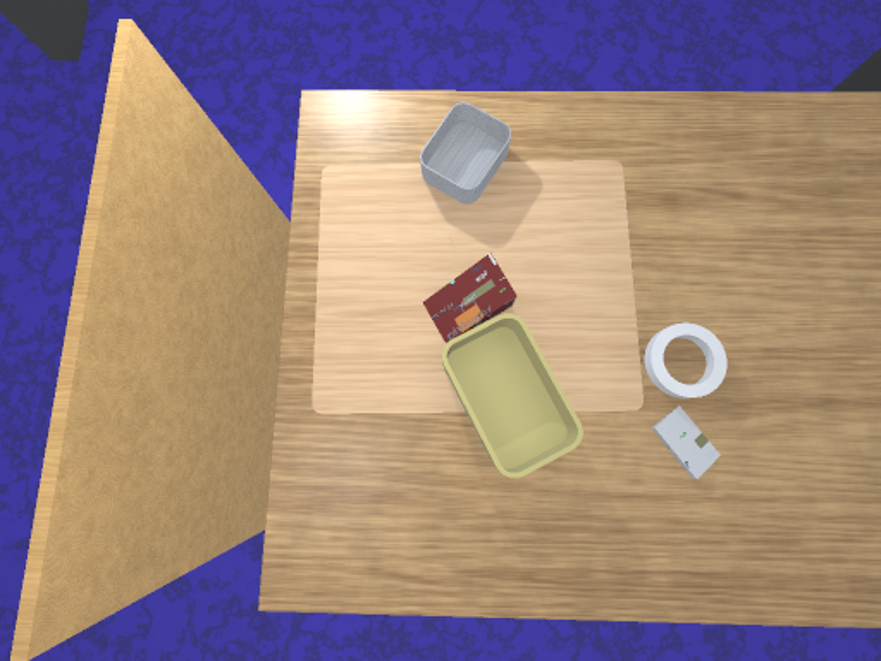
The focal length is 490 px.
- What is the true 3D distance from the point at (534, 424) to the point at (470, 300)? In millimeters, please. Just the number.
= 212
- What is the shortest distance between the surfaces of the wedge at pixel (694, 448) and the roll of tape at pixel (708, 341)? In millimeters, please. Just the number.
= 11
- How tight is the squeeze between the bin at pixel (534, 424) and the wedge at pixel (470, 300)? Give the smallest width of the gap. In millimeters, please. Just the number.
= 10
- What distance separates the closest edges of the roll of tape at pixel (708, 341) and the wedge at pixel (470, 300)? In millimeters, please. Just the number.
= 219
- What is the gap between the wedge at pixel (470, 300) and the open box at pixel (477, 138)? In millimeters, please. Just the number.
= 114
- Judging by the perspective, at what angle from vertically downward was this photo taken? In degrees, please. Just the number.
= 11
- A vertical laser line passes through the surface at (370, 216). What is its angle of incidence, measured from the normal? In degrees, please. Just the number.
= 0
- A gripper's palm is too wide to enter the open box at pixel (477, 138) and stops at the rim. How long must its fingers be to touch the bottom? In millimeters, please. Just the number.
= 49
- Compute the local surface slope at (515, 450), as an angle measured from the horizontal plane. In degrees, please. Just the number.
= 0
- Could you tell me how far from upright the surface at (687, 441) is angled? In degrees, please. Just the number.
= 76
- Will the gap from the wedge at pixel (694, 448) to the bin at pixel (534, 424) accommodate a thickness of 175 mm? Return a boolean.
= False
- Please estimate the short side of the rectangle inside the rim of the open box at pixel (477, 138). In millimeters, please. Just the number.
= 104
